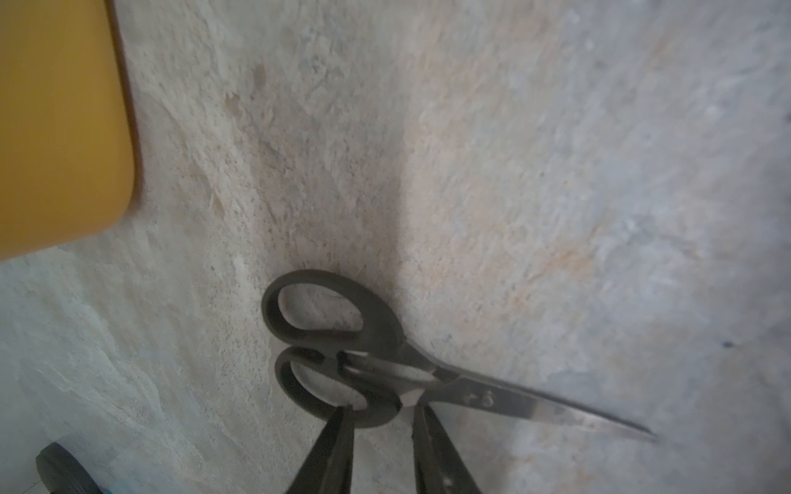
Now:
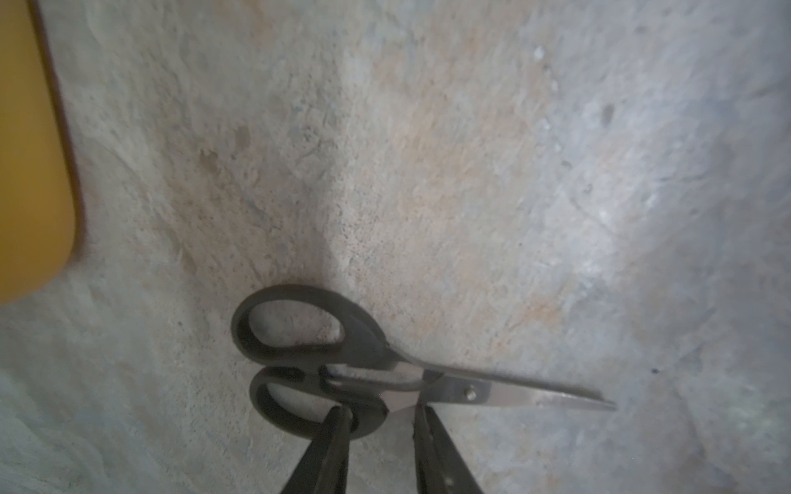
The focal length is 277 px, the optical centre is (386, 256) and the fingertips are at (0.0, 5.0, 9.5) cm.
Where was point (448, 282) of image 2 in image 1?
[457, 223]
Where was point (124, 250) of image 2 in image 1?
[170, 197]
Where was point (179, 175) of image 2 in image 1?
[209, 121]
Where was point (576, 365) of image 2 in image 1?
[614, 331]
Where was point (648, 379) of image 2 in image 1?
[718, 355]
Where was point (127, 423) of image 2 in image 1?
[175, 362]
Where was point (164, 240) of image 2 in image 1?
[199, 186]
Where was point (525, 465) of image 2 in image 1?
[548, 451]
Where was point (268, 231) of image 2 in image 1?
[282, 173]
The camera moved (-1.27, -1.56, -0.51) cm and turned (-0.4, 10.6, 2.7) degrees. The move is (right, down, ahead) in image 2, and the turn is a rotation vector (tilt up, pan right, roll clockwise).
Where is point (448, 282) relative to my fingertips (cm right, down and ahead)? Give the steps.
Match in image 1: (457, 223)
Lens distortion: small
Corrected for the turn = (457, 223) rotated by (0.4, -10.6, -2.7) degrees = (403, 220)
Shift in y = 220 − 282 = -62 px
Pixels from centre = 220 − 256 = -36 px
Depth = (focal length × move down − pixels from centre × move ahead) / shift = (277 × (-1.56) − (-36) × (-0.51)) / (-62) = (-432.12 − 18.36) / (-62) = -450.48 / (-62) = 7.3 cm
Right of the camera = (x − centre x) × depth / focal length = (448 − 386) × 7.3 / 277 = 1.6 cm
Down from the camera = (y − centre y) × depth / focal length = (282 − 256) × 7.3 / 277 = 0.7 cm
From the fingertips = (right, down, depth) − fingertips = (1.6, 0.7, 7.3) − (0.0, 5.0, 9.5) = (1.6, -4.3, -2.2) cm
Between the fingers? no
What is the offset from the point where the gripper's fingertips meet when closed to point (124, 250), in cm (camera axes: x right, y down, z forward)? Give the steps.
Match in image 1: (170, 197)
Lens distortion: small
Corrected for the turn = (170, 197) rotated by (0.4, -10.6, -2.7) degrees = (69, 197)
Shift in x = 69 − 124 = -55 px
Pixels from centre = 69 − 386 = -317 px
Depth = (focal length × move right − pixels from centre × move ahead) / shift = (277 × (-1.27) − (-317) × (-0.51)) / (-55) = (-351.79 − 161.67) / (-55) = -513.46 / (-55) = 9.3 cm
Right of the camera = (x − centre x) × depth / focal length = (124 − 386) × 9.3 / 277 = -8.8 cm
Down from the camera = (y − centre y) × depth / focal length = (250 − 256) × 9.3 / 277 = -0.2 cm
From the fingertips = (right, down, depth) − fingertips = (-8.8, -0.2, 9.3) − (0.0, 5.0, 9.5) = (-8.8, -5.2, -0.2) cm
Between the fingers? no
